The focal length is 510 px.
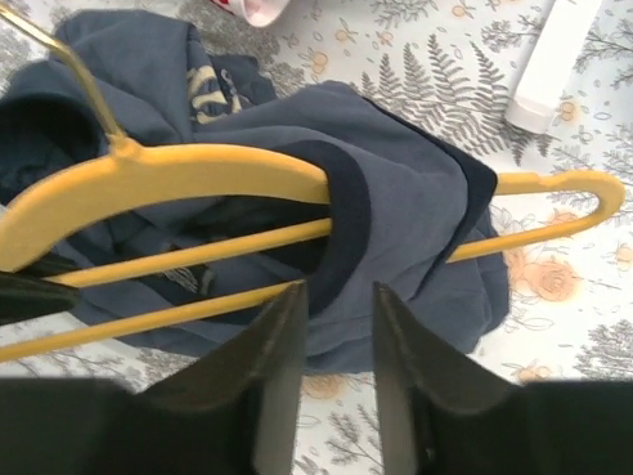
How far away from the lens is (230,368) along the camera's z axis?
0.086 meters

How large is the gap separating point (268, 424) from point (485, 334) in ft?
0.853

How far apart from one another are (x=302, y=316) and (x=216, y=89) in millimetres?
220

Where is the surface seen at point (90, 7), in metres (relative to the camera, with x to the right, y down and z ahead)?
(-0.180, -0.183, 0.406)

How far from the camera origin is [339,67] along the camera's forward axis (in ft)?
1.220

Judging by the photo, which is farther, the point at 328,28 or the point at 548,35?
the point at 328,28

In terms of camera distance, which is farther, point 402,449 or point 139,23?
point 139,23

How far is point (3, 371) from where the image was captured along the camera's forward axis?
38.3cm

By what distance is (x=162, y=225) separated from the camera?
1.026 ft

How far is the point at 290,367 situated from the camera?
0.106 metres

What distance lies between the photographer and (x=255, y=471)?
0.069 metres

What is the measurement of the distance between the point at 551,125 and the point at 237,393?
0.342m

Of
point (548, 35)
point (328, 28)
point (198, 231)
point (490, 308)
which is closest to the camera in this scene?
point (490, 308)

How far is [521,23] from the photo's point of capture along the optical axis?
356 millimetres

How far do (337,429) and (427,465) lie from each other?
308 millimetres

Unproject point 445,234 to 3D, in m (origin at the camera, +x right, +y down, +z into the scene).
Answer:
(0.052, -0.001, 0.202)

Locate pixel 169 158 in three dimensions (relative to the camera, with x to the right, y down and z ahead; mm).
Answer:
(-42, -23, 147)

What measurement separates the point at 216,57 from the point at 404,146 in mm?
207

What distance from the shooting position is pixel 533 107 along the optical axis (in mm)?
326

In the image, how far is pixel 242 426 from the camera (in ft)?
0.202

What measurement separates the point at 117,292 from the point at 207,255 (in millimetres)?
162

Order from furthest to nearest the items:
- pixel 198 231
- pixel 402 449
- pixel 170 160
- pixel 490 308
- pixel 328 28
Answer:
pixel 328 28, pixel 198 231, pixel 490 308, pixel 170 160, pixel 402 449

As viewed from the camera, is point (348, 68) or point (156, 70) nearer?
point (156, 70)
